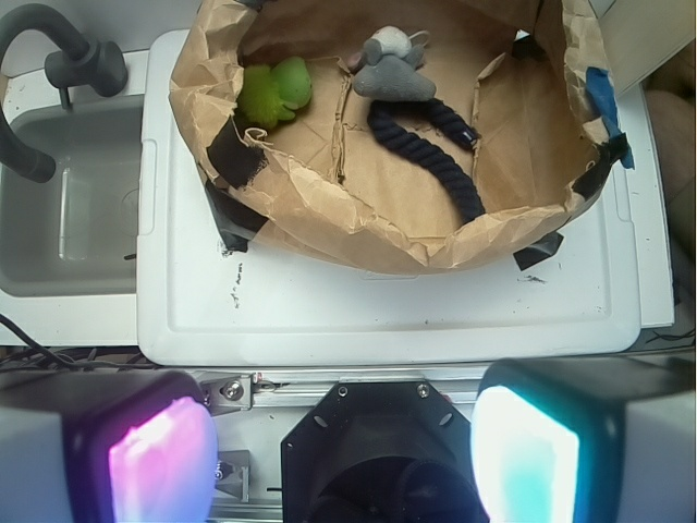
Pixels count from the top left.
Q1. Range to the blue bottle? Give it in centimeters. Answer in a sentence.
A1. I'd need a view that shows the blue bottle, and this one doesn't.

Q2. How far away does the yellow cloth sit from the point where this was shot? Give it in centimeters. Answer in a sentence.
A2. The camera can't see the yellow cloth from here.

Q3. Report the depth value at the spot at pixel x=338, y=199. Give it in centimeters. Answer in a sentence.
A3. The camera is 18cm from the spot at pixel x=338, y=199.

Q4. Is a green plush toy visible?
A4. yep

